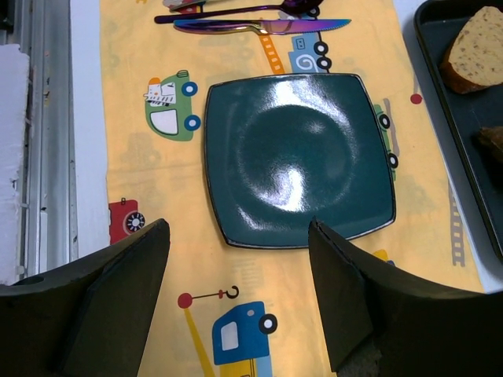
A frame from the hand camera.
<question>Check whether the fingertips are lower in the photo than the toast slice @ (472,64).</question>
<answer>Yes.</answer>
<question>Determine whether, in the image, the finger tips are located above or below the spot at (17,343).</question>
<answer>Above.</answer>
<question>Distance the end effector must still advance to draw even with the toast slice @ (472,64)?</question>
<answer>10.0 inches.</answer>
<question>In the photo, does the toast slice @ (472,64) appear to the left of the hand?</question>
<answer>No.</answer>
